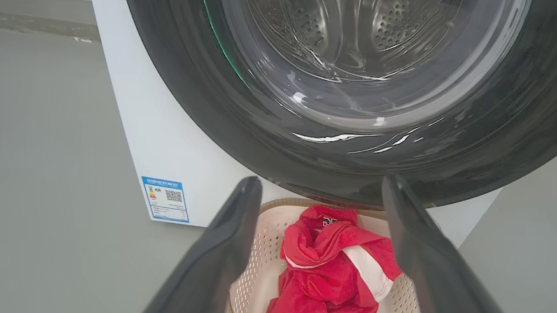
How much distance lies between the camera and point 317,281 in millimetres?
461

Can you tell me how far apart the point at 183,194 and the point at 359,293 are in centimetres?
33.8

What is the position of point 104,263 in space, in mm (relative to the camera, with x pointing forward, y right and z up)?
(591, -301, -186)

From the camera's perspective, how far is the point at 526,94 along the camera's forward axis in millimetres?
298

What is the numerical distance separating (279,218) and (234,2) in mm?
339

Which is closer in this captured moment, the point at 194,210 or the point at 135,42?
the point at 135,42

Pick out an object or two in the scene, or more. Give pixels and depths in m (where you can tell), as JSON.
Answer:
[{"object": "small blue label sticker", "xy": [166, 200], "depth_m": 0.599}, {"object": "steel drum", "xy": [359, 21]}]

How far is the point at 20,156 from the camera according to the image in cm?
76.8

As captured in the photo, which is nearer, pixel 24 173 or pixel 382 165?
pixel 382 165

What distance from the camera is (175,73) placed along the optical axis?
0.378 metres

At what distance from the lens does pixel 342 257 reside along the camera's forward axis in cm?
45.1

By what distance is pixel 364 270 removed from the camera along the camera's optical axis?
17.28 inches

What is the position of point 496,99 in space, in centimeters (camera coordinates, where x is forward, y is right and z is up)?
(32.1, 25.0, 6.5)

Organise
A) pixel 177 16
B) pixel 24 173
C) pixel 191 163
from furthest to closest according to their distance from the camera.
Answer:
pixel 24 173, pixel 191 163, pixel 177 16

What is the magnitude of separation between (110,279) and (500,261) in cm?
74.3

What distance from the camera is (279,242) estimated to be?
554 mm

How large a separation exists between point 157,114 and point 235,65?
6.18 inches

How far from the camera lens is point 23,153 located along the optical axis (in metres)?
0.778
